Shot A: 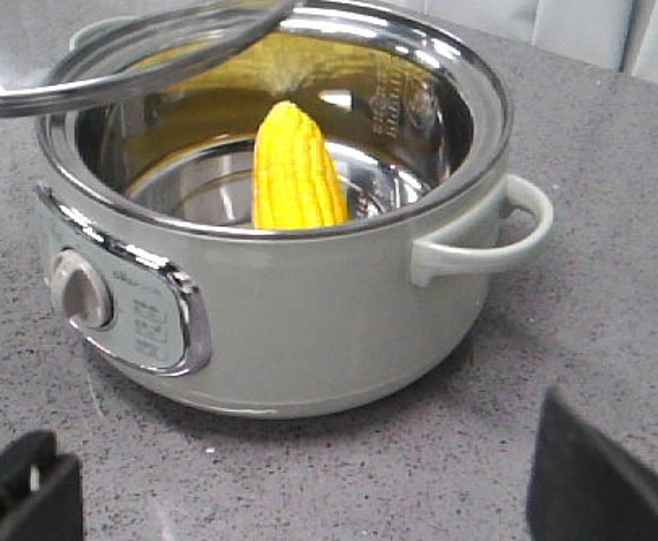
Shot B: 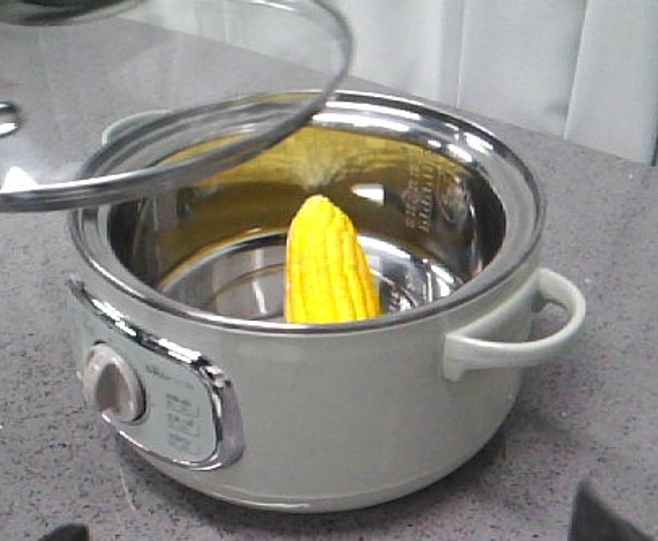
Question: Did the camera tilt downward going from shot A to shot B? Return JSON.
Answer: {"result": "no"}

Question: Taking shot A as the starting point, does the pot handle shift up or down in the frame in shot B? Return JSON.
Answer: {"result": "down"}

